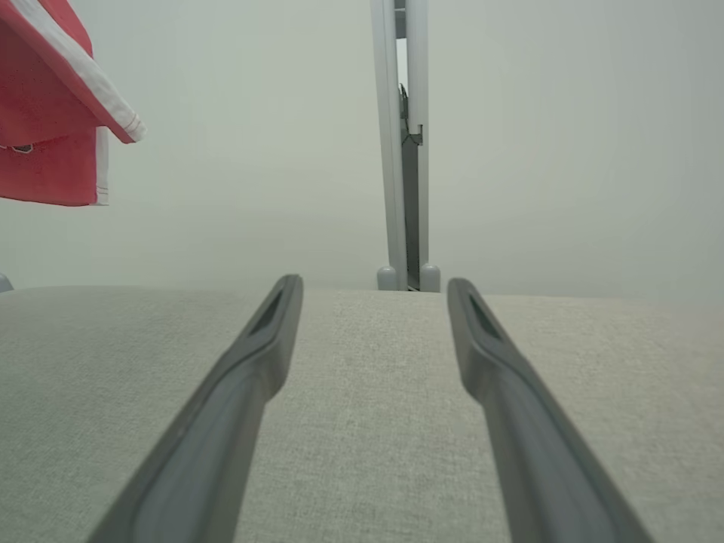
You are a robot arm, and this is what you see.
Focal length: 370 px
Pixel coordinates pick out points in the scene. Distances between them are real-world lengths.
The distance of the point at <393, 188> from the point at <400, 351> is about 43cm.
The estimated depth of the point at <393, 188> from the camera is 67cm.
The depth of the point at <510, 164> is 61cm.
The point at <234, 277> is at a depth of 81cm.
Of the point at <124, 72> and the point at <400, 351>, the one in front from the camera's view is the point at <400, 351>.
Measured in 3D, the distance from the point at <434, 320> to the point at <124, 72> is 71cm.
